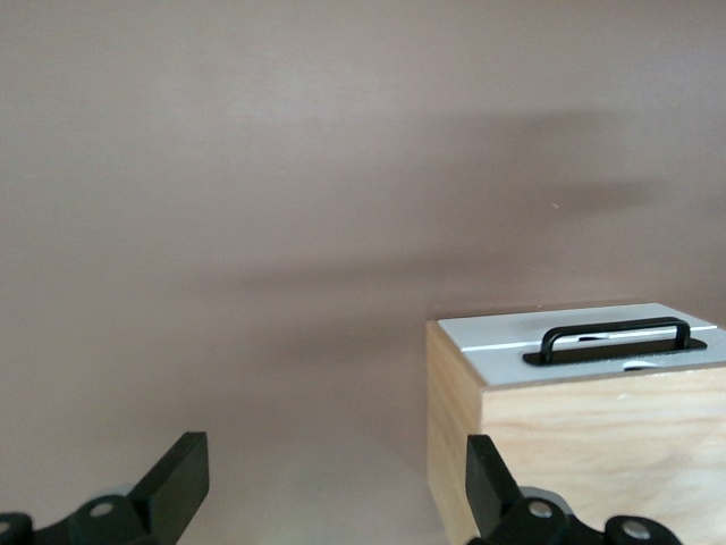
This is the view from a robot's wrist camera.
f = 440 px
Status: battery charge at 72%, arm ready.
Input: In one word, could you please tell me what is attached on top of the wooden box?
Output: Handle.
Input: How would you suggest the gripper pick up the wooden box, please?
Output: Grasp it by the black handle.
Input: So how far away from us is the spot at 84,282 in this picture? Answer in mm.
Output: Roughly 525 mm.
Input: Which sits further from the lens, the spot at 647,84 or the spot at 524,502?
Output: The spot at 647,84.
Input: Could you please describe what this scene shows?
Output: A light wooden box with a pale grey top and a black handle sits at the right, on or against a plain brownish surface. Two dark gripper fingers reach in from the bottom edge, and the rest of the view is empty apart from soft shadows and reflections.
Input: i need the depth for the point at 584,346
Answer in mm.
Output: Roughly 454 mm.
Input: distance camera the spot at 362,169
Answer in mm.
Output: Roughly 536 mm.
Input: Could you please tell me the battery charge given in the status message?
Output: The battery charge is 72%.
